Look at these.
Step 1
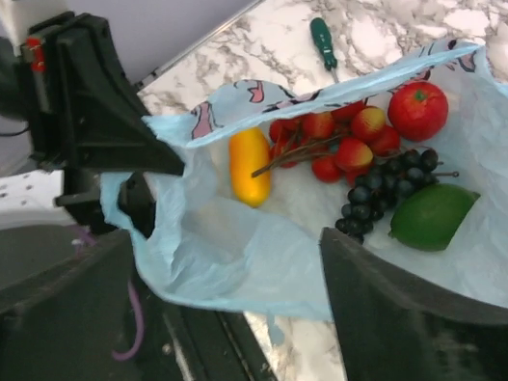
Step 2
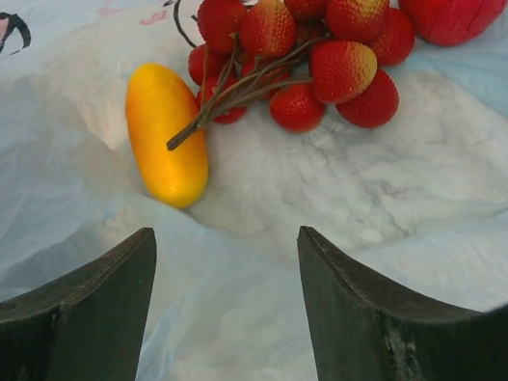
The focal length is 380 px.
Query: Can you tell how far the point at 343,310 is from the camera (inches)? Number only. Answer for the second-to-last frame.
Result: 4.5
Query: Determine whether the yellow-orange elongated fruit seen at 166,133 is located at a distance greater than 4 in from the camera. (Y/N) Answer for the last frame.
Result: Y
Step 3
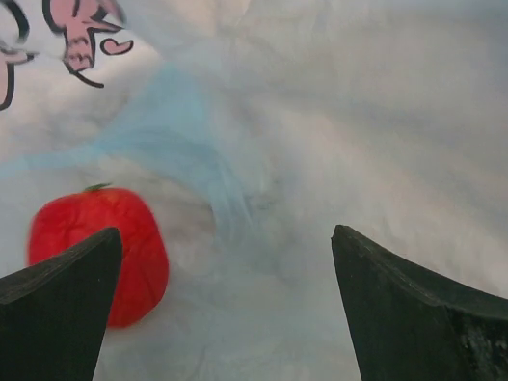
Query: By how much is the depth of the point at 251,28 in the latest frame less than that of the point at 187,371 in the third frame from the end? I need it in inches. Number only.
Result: 7.2
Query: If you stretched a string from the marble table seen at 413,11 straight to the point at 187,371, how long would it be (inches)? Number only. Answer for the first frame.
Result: 22.4
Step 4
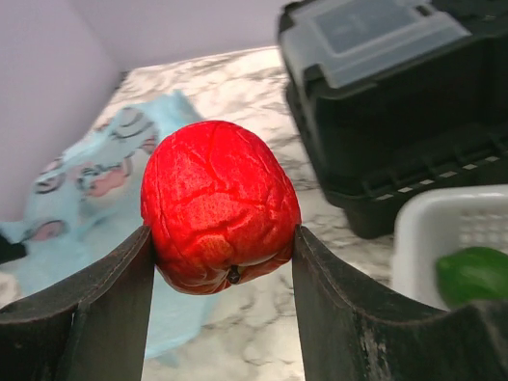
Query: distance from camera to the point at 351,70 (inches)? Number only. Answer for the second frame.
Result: 8.5
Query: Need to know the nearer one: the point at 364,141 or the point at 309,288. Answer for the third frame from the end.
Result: point at 309,288
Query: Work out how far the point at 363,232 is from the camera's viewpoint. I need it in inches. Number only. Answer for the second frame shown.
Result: 9.9
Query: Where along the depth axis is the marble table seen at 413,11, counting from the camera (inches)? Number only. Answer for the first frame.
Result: 21.3
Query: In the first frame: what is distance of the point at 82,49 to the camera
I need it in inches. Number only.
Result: 9.2
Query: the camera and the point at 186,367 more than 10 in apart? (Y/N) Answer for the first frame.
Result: Y
